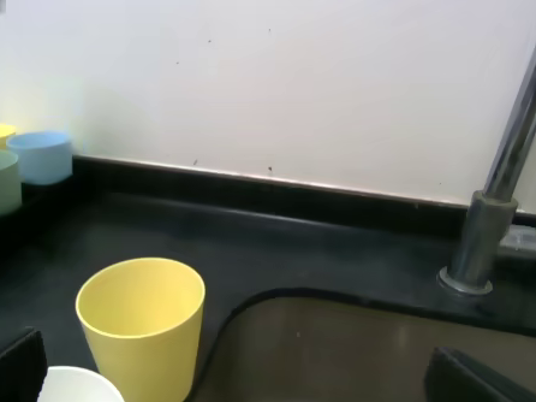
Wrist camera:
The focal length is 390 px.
Tell me how far the end effector's fingertips are from the yellow cup at (142, 299). (in inches) Digits only. Answer: 7.8
Should the jaws be shifted right to match up with the faucet at (492, 238)? Yes or no? Answer: yes
